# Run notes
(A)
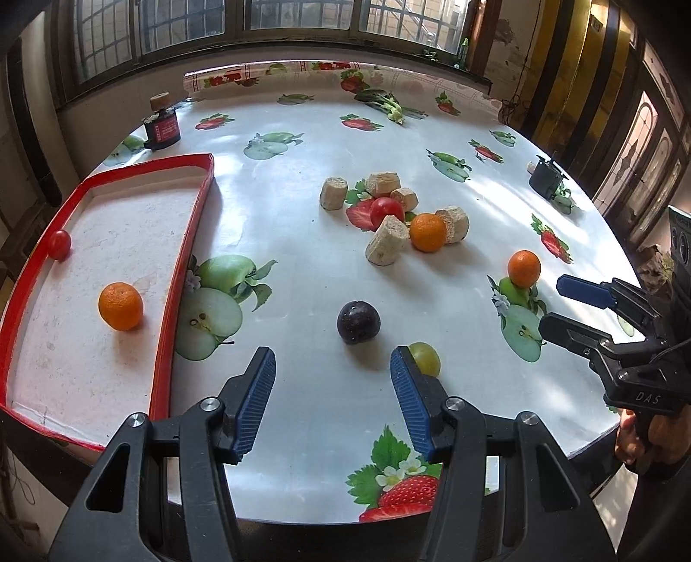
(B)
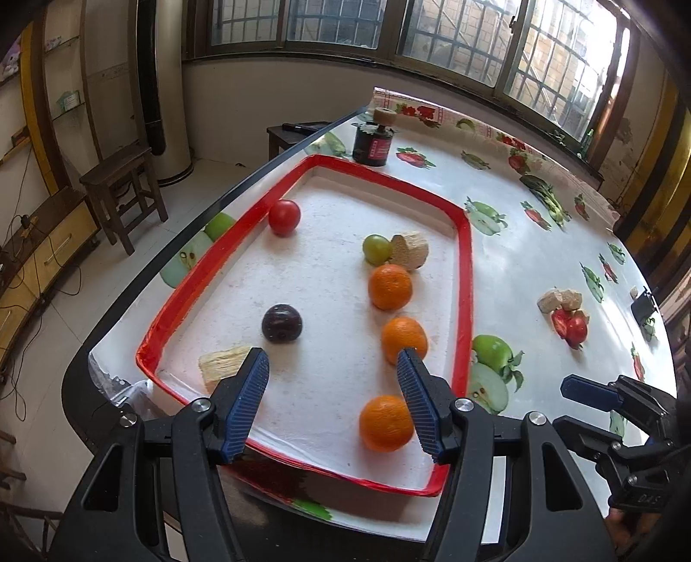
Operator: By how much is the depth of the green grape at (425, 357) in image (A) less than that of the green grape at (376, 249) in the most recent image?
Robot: 7.8 cm
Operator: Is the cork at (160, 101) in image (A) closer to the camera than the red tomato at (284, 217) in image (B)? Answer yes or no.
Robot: no
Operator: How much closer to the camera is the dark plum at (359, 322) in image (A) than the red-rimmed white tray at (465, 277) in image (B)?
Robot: 6.7 cm
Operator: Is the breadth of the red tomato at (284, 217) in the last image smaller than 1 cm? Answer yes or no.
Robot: no
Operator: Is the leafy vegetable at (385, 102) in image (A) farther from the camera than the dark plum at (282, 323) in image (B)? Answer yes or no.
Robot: yes
